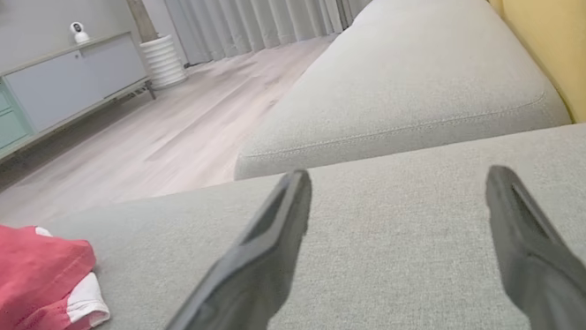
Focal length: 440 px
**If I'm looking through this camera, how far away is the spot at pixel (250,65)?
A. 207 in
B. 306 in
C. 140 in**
C

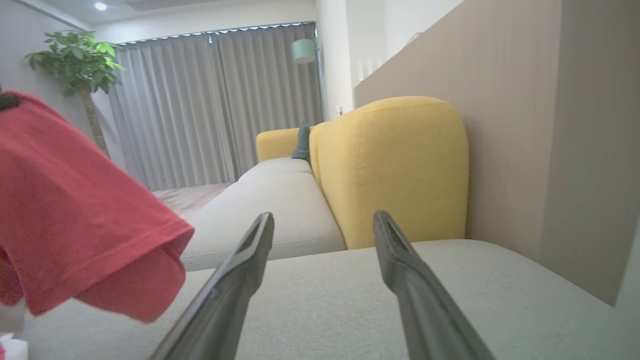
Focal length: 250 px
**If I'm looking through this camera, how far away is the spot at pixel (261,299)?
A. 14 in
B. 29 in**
A

